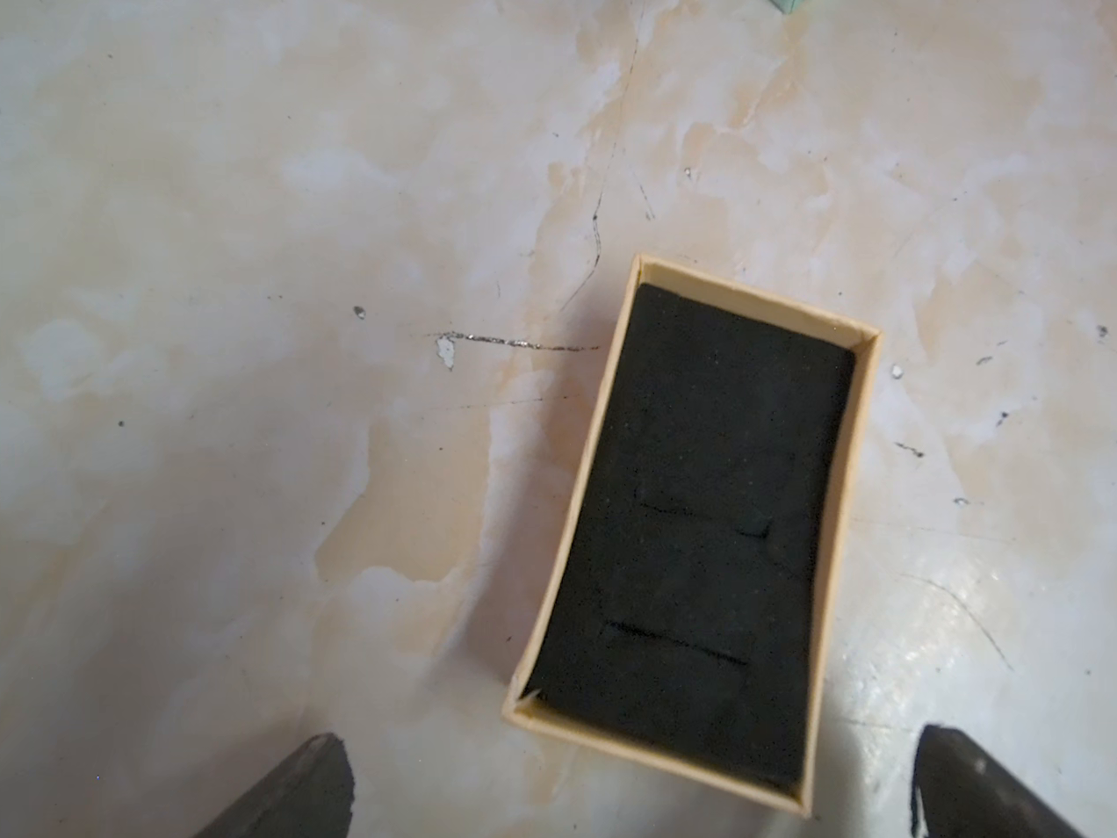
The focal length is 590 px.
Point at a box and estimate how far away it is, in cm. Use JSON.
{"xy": [689, 534], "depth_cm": 9.8}
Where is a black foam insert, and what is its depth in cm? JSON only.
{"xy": [717, 443], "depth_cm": 10.1}
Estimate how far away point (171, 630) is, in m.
0.11
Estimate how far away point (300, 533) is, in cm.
11.7
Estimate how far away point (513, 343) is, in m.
0.13
